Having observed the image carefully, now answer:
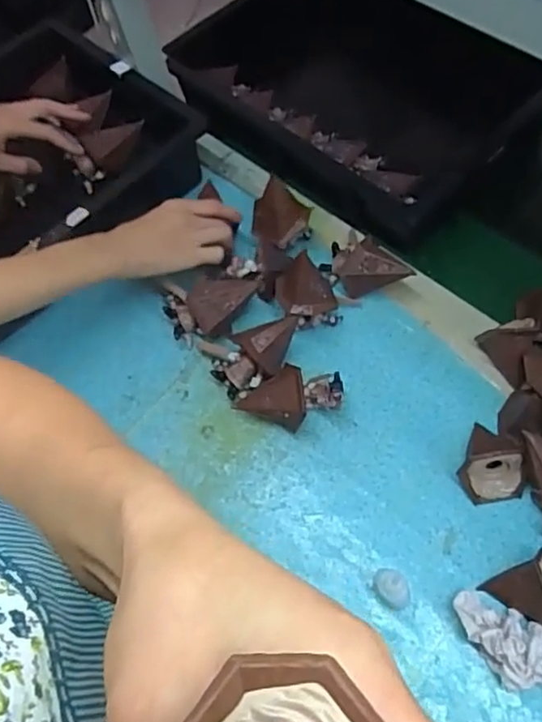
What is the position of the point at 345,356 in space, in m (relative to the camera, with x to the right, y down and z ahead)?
(0.082, -0.005, 0.662)

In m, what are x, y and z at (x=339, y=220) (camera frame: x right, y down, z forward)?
(0.087, -0.175, 0.756)

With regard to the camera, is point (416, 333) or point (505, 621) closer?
point (505, 621)

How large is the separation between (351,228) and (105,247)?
292 millimetres

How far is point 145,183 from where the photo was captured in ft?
2.590

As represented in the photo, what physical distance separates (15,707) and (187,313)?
52.9 centimetres

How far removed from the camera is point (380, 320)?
67.9 cm

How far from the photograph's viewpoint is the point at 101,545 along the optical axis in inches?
9.21

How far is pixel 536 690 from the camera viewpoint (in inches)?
19.85

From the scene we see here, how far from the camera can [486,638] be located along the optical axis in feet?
1.593

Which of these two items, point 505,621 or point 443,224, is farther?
point 443,224

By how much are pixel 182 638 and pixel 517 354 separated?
525 mm

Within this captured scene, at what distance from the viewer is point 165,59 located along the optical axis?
31.85 inches

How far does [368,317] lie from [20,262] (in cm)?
35.3

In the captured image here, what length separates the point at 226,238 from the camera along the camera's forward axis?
65.1 cm

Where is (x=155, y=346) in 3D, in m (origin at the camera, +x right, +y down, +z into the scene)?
(-0.126, -0.018, 0.697)

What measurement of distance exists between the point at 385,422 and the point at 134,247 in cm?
30.7

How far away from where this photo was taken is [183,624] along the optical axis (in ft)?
0.560

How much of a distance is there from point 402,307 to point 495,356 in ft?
0.383

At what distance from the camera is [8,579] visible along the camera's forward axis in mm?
200
